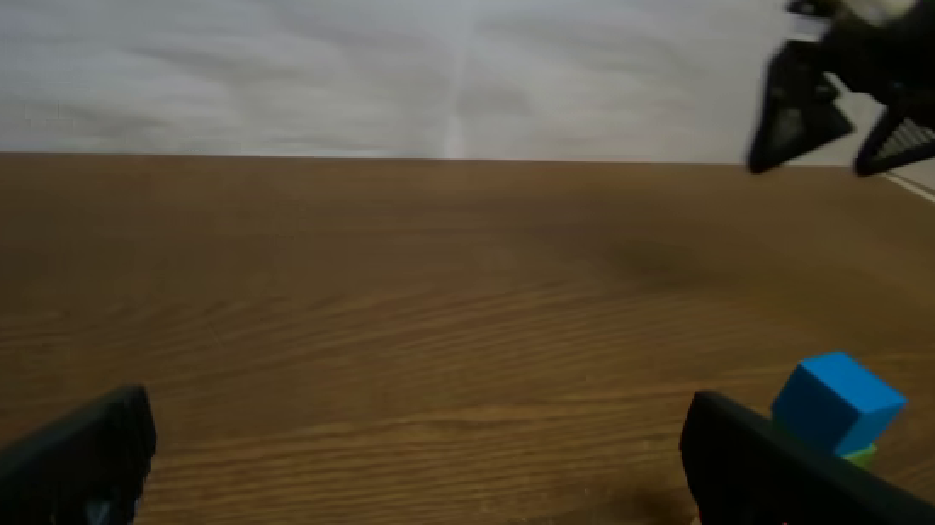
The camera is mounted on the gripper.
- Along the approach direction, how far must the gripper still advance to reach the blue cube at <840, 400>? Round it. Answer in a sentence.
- The remaining forward travel before the fingers are even with the blue cube at <840, 400> is 4 in.
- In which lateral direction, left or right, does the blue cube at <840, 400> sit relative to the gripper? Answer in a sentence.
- The blue cube at <840, 400> lies to the gripper's right.
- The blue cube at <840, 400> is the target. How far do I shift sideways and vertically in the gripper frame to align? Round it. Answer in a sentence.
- In gripper coordinates, pointing the fingers straight at the blue cube at <840, 400> calls for a shift of 7 in right and 4 in down.
